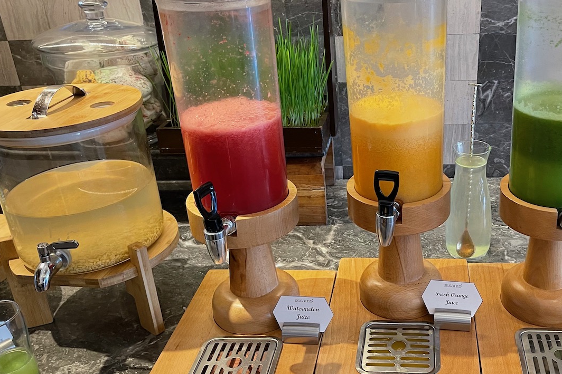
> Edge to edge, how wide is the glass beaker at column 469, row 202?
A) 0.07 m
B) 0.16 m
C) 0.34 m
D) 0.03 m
A) 0.07 m
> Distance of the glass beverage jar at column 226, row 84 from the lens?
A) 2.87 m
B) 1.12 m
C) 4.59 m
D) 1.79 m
B) 1.12 m
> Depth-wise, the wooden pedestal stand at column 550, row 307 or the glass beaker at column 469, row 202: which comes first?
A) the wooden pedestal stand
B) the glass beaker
A) the wooden pedestal stand
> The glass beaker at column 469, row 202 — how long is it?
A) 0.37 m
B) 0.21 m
B) 0.21 m
